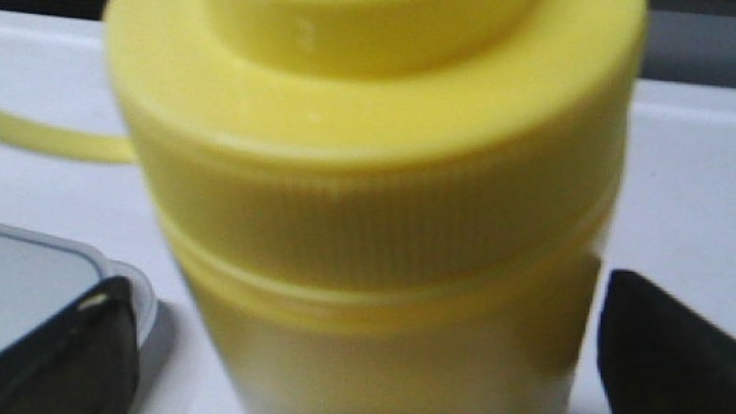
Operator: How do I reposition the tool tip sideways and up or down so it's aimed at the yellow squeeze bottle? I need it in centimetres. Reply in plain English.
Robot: 0.2 cm to the left and 5.7 cm up to line up with the yellow squeeze bottle.
